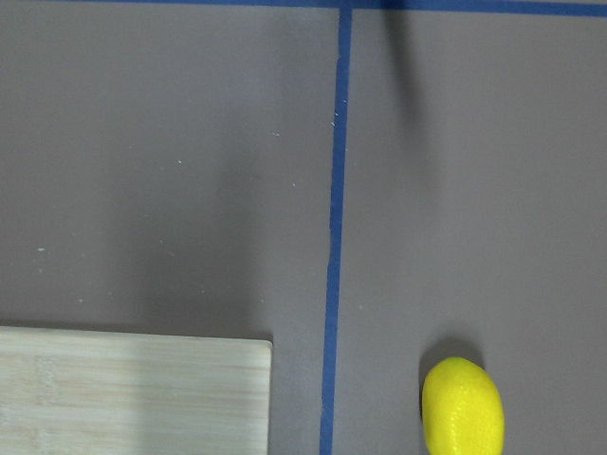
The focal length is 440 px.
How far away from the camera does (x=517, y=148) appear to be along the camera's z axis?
0.339m

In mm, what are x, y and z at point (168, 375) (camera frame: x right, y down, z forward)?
(-103, 114, 333)

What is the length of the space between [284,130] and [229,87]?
0.176 ft

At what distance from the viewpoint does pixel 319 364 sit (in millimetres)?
345

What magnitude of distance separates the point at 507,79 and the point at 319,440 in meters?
0.318

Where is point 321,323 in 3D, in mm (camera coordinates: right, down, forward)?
(13, 77, 345)

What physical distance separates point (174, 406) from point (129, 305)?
0.085 metres

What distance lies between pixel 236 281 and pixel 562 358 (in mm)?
263

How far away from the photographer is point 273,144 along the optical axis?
0.342 m

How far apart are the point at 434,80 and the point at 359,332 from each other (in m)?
0.204

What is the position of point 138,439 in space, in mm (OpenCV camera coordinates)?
(-126, 162, 333)

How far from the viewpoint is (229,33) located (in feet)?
1.117

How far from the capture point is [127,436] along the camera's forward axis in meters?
0.333

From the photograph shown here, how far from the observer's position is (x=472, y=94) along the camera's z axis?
33.8 cm

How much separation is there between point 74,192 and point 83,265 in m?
0.058

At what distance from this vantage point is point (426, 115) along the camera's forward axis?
339 millimetres

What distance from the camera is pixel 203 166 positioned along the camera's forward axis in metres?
0.344

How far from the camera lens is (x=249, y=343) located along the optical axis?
335 mm
